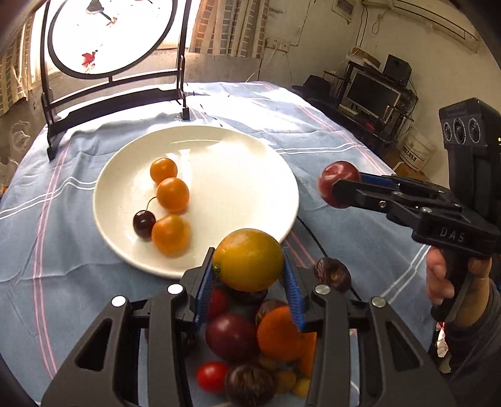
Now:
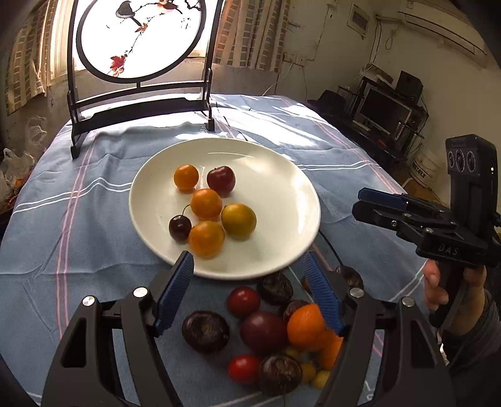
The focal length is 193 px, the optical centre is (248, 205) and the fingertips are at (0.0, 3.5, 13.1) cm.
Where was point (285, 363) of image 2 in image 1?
[254, 374]
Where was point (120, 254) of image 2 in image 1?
[86, 254]
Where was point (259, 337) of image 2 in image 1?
[226, 343]
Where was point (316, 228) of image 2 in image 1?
[294, 216]
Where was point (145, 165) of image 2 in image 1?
[111, 160]
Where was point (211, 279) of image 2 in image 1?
[175, 280]
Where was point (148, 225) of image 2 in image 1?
[113, 223]
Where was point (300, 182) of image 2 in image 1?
[276, 166]
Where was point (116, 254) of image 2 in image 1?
[83, 254]
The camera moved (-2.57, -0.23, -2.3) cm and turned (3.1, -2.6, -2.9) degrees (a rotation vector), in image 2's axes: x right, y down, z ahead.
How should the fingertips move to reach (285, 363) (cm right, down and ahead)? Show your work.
In image 1: (254, 374)
Lens distortion: too large to triangulate
Estimated depth ~ 10.7 cm
Right of the camera ~ 2.8 cm
Down from the camera ~ 11.9 cm
From the fingertips = (right, down, depth) - fingertips = (2.8, 11.9, 10.7) - (0.0, 3.5, 13.1) = (2.8, 8.4, -2.4) cm
Between the fingers? no
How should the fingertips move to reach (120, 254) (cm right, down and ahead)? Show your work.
In image 1: (86, 254)
Lens distortion: too large to triangulate
Estimated depth ~ 17.2 cm
Right of the camera ~ -14.0 cm
Down from the camera ~ 5.4 cm
From the fingertips = (right, down, depth) - fingertips = (-14.0, 5.4, 17.2) - (0.0, 3.5, 13.1) = (-14.0, 1.9, 4.1) cm
Between the fingers? no
